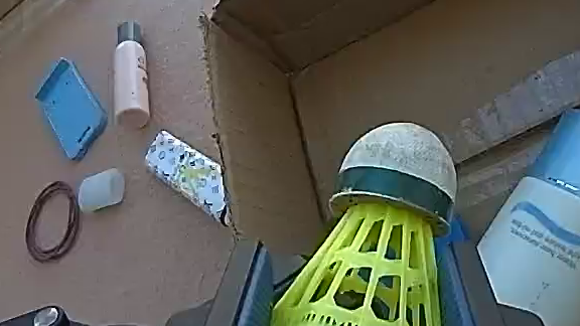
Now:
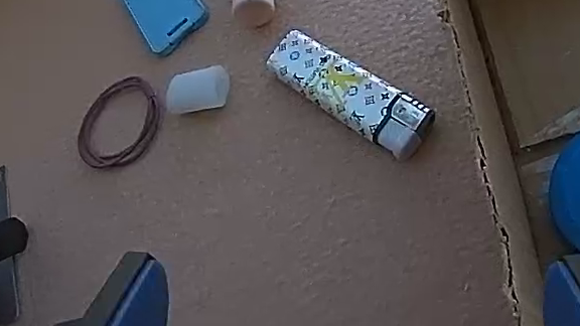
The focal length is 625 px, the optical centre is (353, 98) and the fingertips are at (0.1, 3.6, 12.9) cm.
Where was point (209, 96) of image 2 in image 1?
[107, 196]
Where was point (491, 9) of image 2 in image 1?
[306, 94]
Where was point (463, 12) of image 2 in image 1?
[261, 115]
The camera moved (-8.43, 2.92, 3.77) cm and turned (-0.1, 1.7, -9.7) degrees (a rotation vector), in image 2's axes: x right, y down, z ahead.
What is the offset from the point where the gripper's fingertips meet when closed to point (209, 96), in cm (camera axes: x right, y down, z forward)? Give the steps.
Match in image 1: (107, 196)
Lens distortion: too large to triangulate
Depth ≈ 27.3 cm
Right of the camera = (x - centre x) · depth / focal length = (209 - 353) · 27.3 / 625 = -6.3 cm
Down from the camera = (y - centre y) · depth / focal length = (96 - 98) · 27.3 / 625 = -0.1 cm
Offset = (right, down, depth) - fingertips = (-6.3, -0.1, 27.3) - (0.1, 3.6, 12.9) = (-6.4, -3.7, 14.4) cm
Between the fingers? no
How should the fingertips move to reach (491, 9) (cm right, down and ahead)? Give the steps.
Match in image 1: (306, 94)
Lens distortion: small
With the camera's turn undone = (306, 94) rotated by (0.1, -1.7, 9.7) degrees = (289, 83)
Parallax in x = 289 - 491 = -202 px
Pixels from centre = 289 - 353 = -64 px
Depth = (focal length · move right - pixels from centre · move ahead) / parallax = (625 · (-8.43) - (-64) · 3.77) / (-202) = (-5268.75 - (-241.28)) / (-202) = -5027.47 / (-202) = 24.9 cm
Right of the camera = (x - centre x) · depth / focal length = (491 - 353) · 24.9 / 625 = 5.5 cm
Down from the camera = (y - centre y) · depth / focal length = (9 - 98) · 24.9 / 625 = -3.5 cm
Offset = (right, down, depth) - fingertips = (5.5, -3.5, 24.9) - (0.1, 3.6, 12.9) = (5.4, -7.1, 12.0) cm
Between the fingers? no
